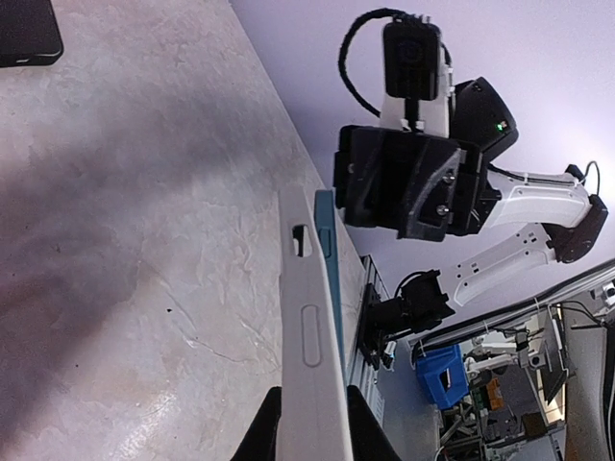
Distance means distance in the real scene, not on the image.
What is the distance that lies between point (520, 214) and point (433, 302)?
233 millimetres

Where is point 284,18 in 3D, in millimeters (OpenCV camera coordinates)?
(-50, -449, 620)

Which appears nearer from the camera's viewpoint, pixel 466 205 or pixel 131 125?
pixel 466 205

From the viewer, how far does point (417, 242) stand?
757 millimetres

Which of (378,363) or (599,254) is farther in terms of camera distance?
(599,254)

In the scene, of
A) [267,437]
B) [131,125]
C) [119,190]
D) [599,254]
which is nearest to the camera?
[267,437]

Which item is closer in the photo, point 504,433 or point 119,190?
point 119,190

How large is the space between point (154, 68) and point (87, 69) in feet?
0.30

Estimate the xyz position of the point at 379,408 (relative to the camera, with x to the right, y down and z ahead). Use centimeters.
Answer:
(10.9, 27.4, 46.9)

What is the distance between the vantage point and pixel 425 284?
21.71 inches

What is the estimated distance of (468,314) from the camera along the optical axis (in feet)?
2.57

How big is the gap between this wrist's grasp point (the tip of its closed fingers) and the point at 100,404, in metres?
0.12

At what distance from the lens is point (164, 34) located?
0.32 m

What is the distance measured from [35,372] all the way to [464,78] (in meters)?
0.76

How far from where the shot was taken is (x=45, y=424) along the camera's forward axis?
0.10 m

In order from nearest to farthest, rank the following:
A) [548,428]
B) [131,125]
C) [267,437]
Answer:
1. [267,437]
2. [131,125]
3. [548,428]

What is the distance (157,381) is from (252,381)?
9.6 cm

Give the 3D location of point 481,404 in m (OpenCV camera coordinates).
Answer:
(2.017, 2.019, 3.239)

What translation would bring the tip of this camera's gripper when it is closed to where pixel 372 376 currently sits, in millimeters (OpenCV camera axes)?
(99, 178, 400)

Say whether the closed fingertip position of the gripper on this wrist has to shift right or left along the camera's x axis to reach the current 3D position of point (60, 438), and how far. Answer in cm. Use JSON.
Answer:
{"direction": "left", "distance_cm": 11.7}

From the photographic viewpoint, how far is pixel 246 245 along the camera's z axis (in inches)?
13.00

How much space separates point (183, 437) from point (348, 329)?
34.8cm

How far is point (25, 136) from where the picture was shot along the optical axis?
0.470 feet

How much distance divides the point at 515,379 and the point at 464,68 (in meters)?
3.88

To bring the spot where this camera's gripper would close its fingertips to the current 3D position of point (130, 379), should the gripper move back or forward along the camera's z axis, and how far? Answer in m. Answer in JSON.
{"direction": "forward", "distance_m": 0.066}

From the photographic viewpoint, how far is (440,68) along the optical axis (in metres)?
0.17

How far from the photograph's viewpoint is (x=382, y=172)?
22.0 cm
